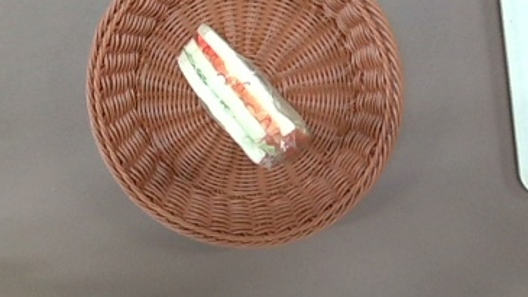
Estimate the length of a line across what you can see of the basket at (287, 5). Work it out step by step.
True size ≈ 29.1 cm
Opposite edges: (87, 88), (401, 88)
Size in pixels = 401 − 87 = 314 px
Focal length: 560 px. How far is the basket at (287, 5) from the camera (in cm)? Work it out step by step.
Distance from the camera = focal length × true size / size in pixels = 560 × 29.1 / 314 = 51.9 cm
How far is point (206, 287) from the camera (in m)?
0.630
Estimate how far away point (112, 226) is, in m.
0.611
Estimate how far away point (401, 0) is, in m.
0.553
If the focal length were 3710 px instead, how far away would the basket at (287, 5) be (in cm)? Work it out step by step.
Distance from the camera = focal length × true size / size in pixels = 3710 × 29.1 / 314 = 343.8 cm
